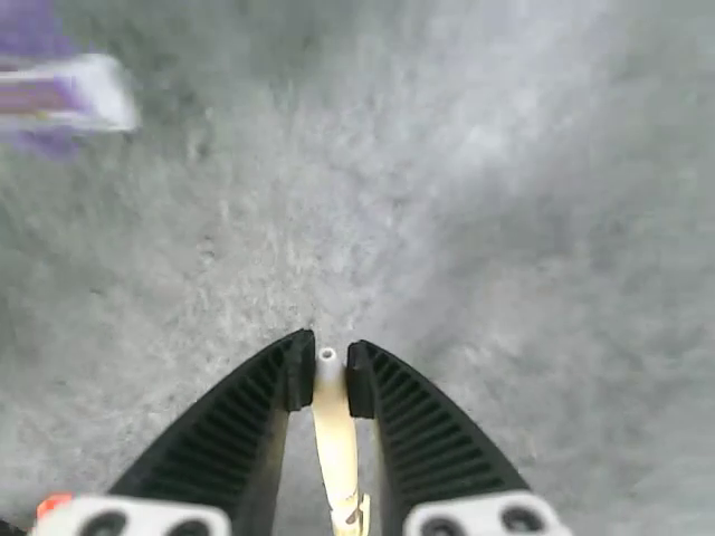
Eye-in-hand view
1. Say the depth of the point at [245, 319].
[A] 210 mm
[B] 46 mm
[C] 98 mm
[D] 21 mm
[A]
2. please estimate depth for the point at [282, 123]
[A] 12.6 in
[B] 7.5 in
[B]
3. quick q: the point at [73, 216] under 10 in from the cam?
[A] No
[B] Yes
[B]
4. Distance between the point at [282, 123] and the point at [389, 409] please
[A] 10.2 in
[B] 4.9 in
[B]
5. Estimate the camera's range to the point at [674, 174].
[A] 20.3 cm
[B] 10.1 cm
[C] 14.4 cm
[A]
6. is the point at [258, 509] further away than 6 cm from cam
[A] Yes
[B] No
[A]
